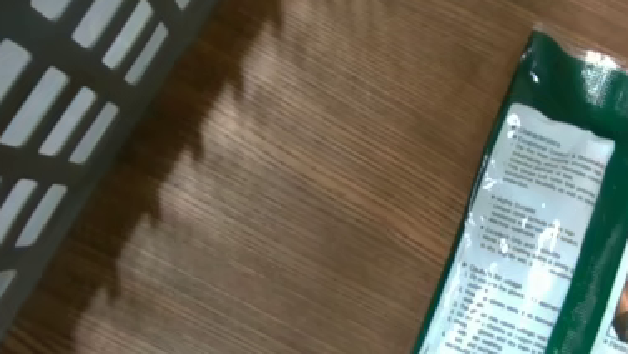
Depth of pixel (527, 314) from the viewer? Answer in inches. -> 8.8 in or so.
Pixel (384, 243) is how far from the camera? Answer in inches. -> About 10.0 in from the camera.
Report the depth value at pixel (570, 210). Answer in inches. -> It's roughly 9.0 in from the lens.
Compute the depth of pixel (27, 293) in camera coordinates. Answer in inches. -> I'd estimate 10.3 in.
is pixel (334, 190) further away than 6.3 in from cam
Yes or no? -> Yes
